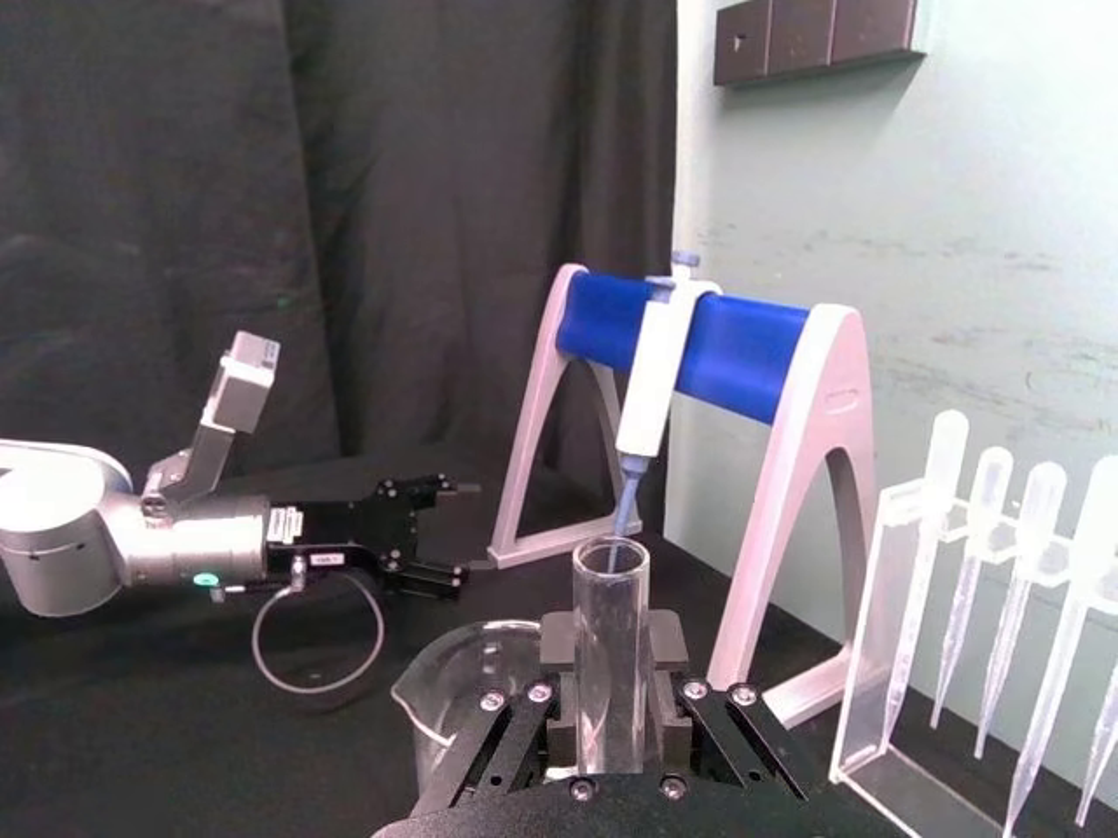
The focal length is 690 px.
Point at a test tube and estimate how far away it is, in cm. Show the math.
Location: (612, 601)
Edge pixels: (575, 654), (648, 654)
Size in pixels = 648 − 575 = 73 px
Actual size ≈ 1.5 cm
Depth = focal length × actual size / size in pixels = 690 × 1.5 / 73 = 14.2 cm
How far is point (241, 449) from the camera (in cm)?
84.7
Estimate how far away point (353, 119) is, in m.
0.806
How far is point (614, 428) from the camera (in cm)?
67.3
